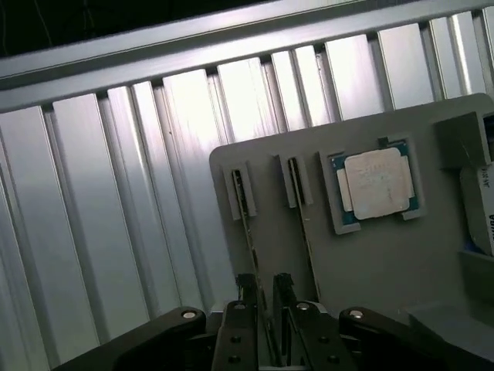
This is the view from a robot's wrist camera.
how wide the square silver processor is? -> around 4.7 cm
How far away from the viewer does the square silver processor sit? -> around 19.8 cm
